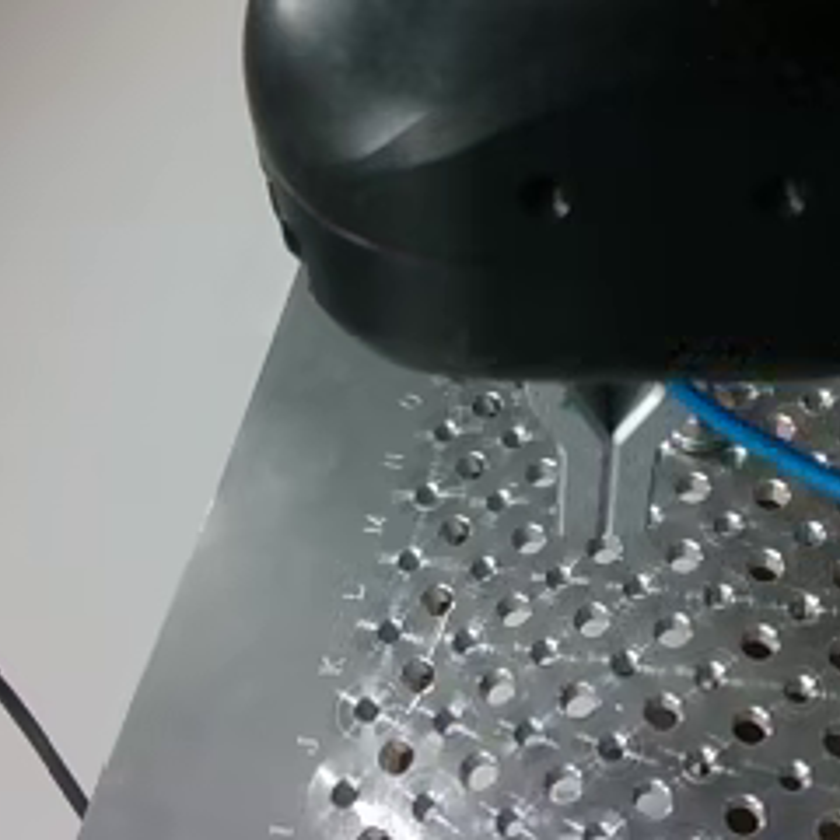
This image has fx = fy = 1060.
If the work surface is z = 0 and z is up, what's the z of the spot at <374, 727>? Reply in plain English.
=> Relative to the work surface, the height of the spot at <374, 727> is 0 mm.
